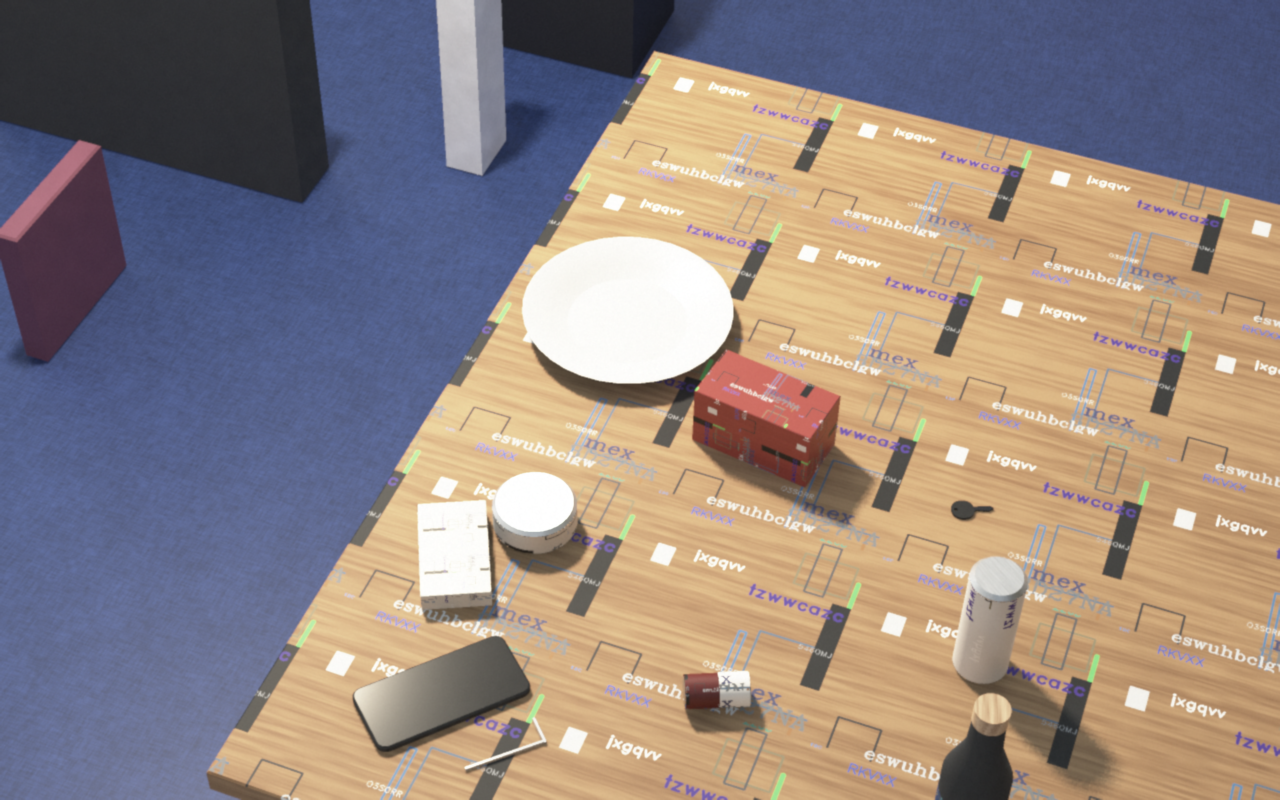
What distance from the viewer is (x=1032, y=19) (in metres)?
4.28

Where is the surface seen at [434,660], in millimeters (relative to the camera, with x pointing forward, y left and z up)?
(2002, 195, -247)

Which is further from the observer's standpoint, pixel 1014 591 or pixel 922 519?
pixel 922 519

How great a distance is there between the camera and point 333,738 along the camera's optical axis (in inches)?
76.71

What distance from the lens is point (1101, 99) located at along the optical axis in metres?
4.10

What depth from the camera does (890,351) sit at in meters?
2.31

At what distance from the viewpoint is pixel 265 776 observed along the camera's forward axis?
1.92 metres

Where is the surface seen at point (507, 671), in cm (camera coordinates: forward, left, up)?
(199.4, 12.5, -25.7)

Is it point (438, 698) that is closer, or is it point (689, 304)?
point (438, 698)

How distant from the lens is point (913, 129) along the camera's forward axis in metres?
2.58

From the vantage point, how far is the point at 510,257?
3757 millimetres

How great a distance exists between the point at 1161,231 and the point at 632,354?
25.68 inches

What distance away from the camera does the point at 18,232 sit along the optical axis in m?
3.37

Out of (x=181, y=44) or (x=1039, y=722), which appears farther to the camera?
(x=181, y=44)

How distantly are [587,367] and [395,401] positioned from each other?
1.29 metres

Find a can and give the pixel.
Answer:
(989, 619)

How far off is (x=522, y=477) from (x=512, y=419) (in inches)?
4.69

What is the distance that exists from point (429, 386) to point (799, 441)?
149.8 cm

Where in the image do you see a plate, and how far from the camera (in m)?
[627, 310], 2.342 m
